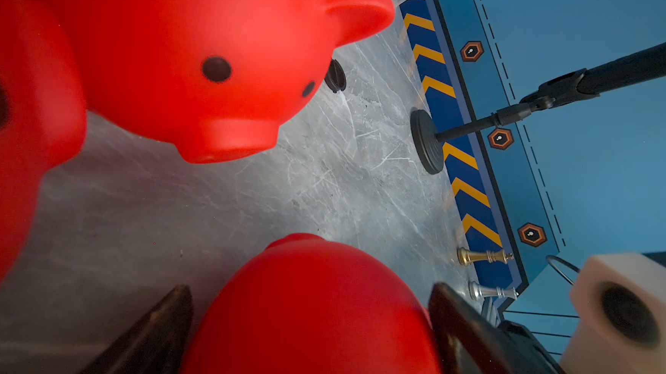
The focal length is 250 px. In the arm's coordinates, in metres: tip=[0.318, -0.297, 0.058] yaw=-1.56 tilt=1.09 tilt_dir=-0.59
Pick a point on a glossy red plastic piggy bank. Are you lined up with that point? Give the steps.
Glossy red plastic piggy bank: pixel (316, 317)
Going straight down, the gripper lands at: (312, 299)
Offset right in the image ≈ -0.016 m
Offset up in the image ≈ -0.001 m
Image right, in the arm's axes = (cos(yaw), sin(yaw)) = (cos(-1.56), sin(-1.56)) = (0.011, -1.000)
Image up, in the arm's axes = (-sin(yaw), cos(yaw)) = (1.000, 0.011)
Move = offset right × image right + offset up × image up = -0.016 × (0.011, -1.000) + (-0.001) × (1.000, 0.011) = (-0.001, 0.016) m
Goal = tip + move = (0.318, -0.297) + (-0.001, 0.016) = (0.317, -0.281) m
Distance to move = √((-0.001)² + 0.016²) = 0.016 m
Lined up (within 0.02 m)? 0.016 < 0.02, so yes
